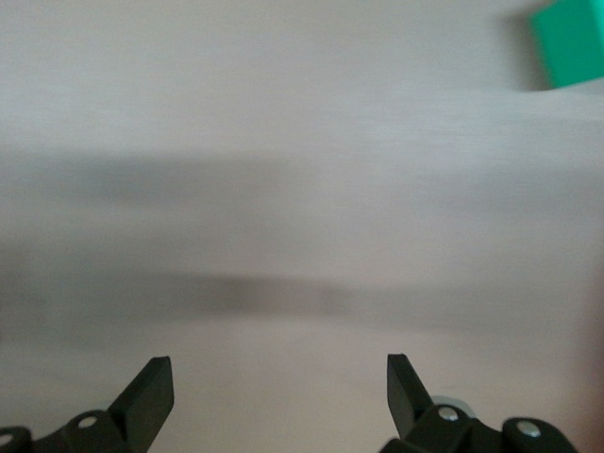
Given the surface at column 147, row 113 and the surface at column 50, row 395, return the one closer to the camera.
The surface at column 147, row 113.
Which lies at the greater depth: the surface at column 258, row 413 or the surface at column 360, row 32?
The surface at column 258, row 413.
How far away from the viewer does the surface at column 567, row 357 sit? (Unit: centimeters) A rough figure will do.
Around 28 cm.
I want to know how far the surface at column 431, row 295 is from the camera. (Unit: centimeters) A rough figure will do.
Around 27 cm.
depth from camera for the surface at column 183, row 274
(Unit: centimeters) A rough figure will do.
Around 26 cm.
How far is the surface at column 183, row 274 away from the surface at column 147, row 113? (Unit: centimeters) A rough figure will do.
Around 11 cm.
The surface at column 360, row 32 to the surface at column 258, row 413, how far? (Unit: centimeters) A rough figure will do.
Around 29 cm.
